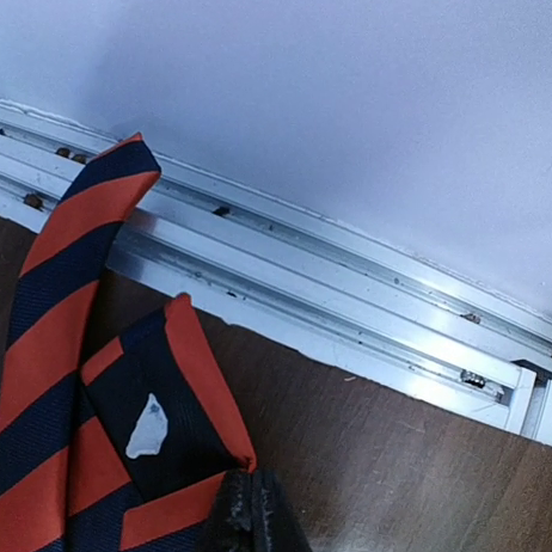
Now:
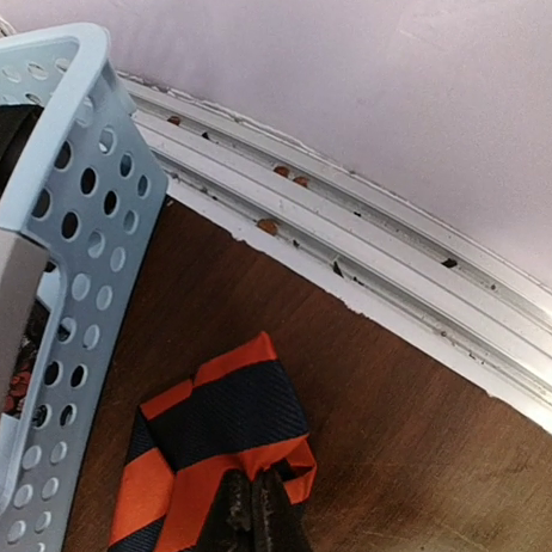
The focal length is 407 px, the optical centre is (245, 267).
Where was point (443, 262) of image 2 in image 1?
[215, 211]
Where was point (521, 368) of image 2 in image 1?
[285, 298]
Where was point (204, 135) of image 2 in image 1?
[0, 131]
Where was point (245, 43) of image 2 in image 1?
[5, 38]
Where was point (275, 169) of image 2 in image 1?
[57, 151]
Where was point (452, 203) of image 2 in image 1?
[206, 150]
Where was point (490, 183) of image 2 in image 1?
[223, 119]
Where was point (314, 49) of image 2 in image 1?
[48, 30]
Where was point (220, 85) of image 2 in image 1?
[5, 81]
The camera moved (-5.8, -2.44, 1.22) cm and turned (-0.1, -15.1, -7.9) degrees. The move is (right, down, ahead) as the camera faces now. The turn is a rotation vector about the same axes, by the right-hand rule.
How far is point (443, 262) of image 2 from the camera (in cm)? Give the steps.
Same point in image 1: (215, 211)
Lens distortion: too large to triangulate
Estimated depth: about 19.1 cm
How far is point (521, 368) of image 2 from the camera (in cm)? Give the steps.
Same point in image 1: (285, 298)
Lens distortion: too large to triangulate
Estimated depth: about 13.6 cm
